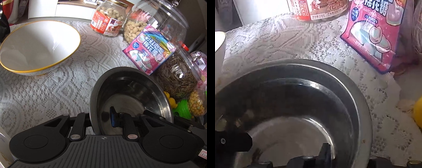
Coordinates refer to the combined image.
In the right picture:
Camera distance of pixel (419, 23)? Use cm. Just the number.

17.1

Now determine: pixel (274, 27) or pixel (223, 139), which is farther from the camera?

pixel (274, 27)

In this picture, how far from the camera is pixel (269, 13)? Use cm. Just the number.

161.0

How far apart are pixel (340, 84) and pixel (274, 27) in real space, point to point? Use cm. Just the number.

33.3

How far does the camera sit from pixel (236, 135)? Use cm. Just the number.

15.2

